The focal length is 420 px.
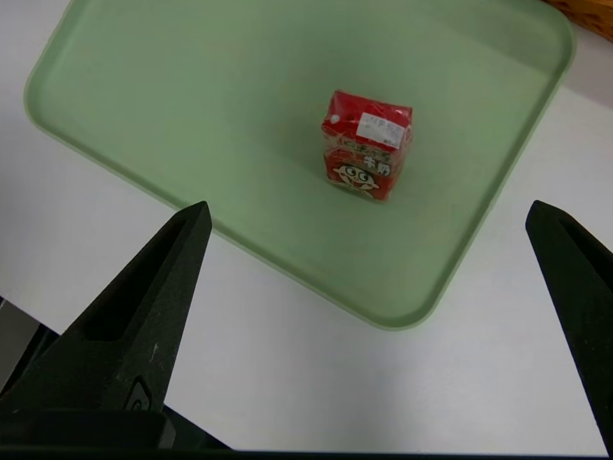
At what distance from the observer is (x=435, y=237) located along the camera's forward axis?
306 mm

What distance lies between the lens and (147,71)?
1.162 feet

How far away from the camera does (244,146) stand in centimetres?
33.6

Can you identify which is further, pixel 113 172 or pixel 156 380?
pixel 113 172

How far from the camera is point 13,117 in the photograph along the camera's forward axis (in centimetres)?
37.6

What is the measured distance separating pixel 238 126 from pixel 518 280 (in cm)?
24.6

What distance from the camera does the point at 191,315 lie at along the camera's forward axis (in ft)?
1.10

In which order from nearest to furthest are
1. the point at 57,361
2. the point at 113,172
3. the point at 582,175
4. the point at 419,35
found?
1. the point at 57,361
2. the point at 582,175
3. the point at 419,35
4. the point at 113,172

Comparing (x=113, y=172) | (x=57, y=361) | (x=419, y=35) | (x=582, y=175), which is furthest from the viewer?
(x=113, y=172)

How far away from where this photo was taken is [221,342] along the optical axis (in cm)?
33.1

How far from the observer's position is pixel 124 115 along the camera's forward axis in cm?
35.5

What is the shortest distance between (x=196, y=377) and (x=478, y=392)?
8.52 inches

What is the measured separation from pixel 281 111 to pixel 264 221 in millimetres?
89

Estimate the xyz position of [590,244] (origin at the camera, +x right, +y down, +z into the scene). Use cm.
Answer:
(6.5, 0.3, 9.0)

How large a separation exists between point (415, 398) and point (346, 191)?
0.538 ft

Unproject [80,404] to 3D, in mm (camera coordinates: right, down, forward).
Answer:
(-33, 26, 63)

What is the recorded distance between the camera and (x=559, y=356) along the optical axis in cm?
28.7

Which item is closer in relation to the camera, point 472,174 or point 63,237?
point 472,174

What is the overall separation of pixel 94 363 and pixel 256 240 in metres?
0.26

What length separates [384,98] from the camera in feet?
1.04

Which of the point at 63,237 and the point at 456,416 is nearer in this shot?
the point at 456,416

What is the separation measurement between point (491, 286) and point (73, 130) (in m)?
0.36

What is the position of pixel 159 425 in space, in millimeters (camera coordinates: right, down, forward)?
(-20, 27, 58)
